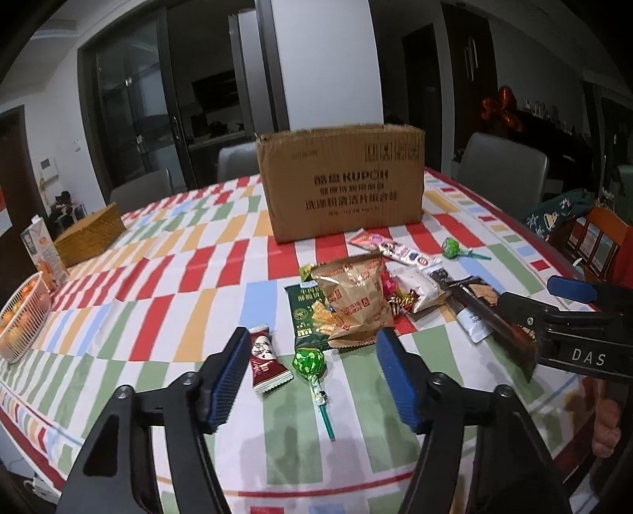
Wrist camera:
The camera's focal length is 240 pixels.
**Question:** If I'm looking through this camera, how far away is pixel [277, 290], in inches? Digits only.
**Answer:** 11.0

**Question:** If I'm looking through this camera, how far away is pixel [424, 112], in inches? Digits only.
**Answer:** 97.0

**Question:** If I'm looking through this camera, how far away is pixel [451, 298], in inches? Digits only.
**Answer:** 8.5

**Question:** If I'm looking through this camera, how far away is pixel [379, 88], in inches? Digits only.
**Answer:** 45.7

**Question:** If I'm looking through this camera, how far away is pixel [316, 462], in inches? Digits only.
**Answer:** 5.0

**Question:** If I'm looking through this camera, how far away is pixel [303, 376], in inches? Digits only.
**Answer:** 7.1

